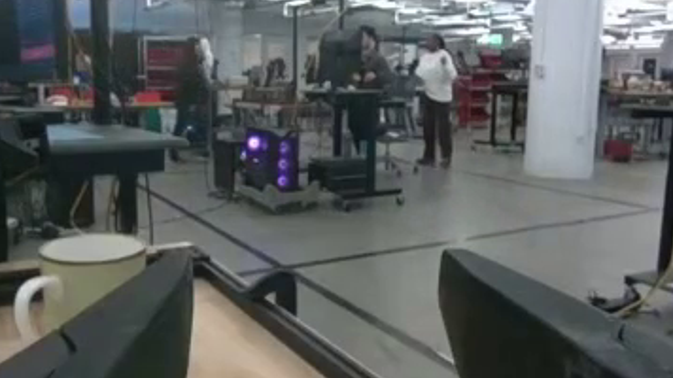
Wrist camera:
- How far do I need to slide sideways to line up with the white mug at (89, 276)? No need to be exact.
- Left by 15 centimeters
